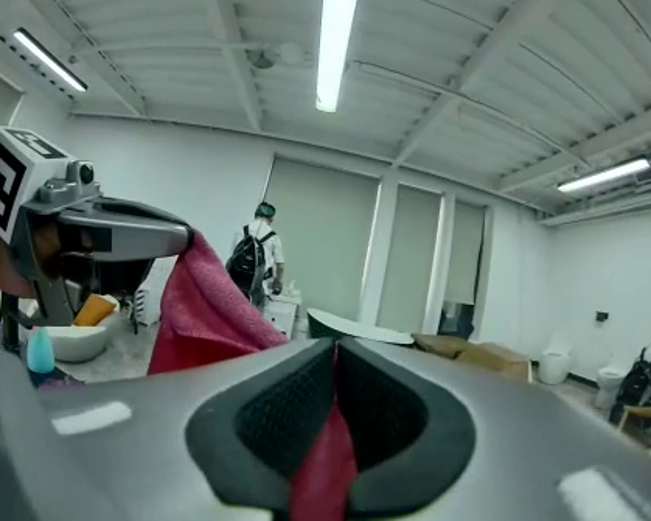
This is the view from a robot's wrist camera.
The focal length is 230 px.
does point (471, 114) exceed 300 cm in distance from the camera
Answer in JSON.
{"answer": false}
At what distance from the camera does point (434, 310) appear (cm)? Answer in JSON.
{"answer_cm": 295.2}
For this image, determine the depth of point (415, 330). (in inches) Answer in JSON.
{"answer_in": 119.5}
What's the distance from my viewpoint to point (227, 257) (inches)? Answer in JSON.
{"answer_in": 106.9}
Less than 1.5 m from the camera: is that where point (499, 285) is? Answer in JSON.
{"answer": false}
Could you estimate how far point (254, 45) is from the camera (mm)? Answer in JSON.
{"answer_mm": 1214}
